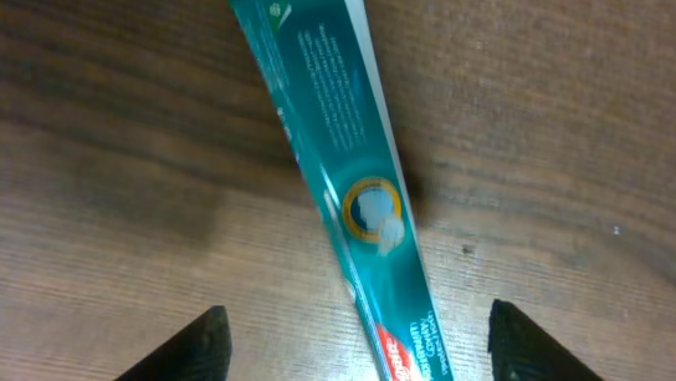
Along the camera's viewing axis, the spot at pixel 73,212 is 0.11m out.
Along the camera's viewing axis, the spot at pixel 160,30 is 0.10m out.
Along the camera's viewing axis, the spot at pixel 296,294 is 0.12m out.
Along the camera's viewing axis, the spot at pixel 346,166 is 0.10m out.
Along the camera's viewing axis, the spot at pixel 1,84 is 0.10m out.
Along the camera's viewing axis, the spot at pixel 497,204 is 0.12m out.
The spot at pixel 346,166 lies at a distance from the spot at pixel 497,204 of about 0.05m.
